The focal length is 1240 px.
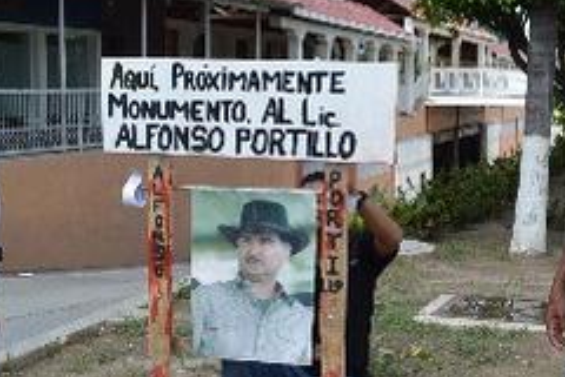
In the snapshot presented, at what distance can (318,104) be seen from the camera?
4594mm

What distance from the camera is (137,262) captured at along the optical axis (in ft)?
58.2

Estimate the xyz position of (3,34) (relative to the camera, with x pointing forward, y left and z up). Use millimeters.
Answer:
(20356, 4469, 2453)

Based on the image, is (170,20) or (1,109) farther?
(170,20)

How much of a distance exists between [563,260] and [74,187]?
1323 cm

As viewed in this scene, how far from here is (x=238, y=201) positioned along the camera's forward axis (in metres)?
4.84

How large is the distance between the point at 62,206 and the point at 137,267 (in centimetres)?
154

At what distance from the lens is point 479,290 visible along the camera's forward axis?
9158 millimetres

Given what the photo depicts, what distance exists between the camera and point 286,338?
4634 mm

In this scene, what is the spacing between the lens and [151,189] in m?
4.95

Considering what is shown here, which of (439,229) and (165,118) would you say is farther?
(439,229)

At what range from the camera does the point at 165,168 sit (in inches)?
199

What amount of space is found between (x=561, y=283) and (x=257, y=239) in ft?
4.29

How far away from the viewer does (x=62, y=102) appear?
57.4 feet

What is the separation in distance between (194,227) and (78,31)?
17.6 m

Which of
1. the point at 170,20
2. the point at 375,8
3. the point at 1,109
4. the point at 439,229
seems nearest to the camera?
the point at 439,229

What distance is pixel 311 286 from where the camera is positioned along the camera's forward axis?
466cm

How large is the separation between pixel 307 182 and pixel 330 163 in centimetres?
17

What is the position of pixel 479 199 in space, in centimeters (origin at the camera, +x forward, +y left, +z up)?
(1455, -231, -13)

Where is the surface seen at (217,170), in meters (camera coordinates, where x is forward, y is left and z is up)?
(20.14, 1.04, 0.28)

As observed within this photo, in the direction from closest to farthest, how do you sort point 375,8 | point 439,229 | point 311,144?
point 311,144, point 439,229, point 375,8

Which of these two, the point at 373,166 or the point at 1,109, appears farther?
the point at 1,109

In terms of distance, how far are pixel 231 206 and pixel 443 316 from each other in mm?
3380
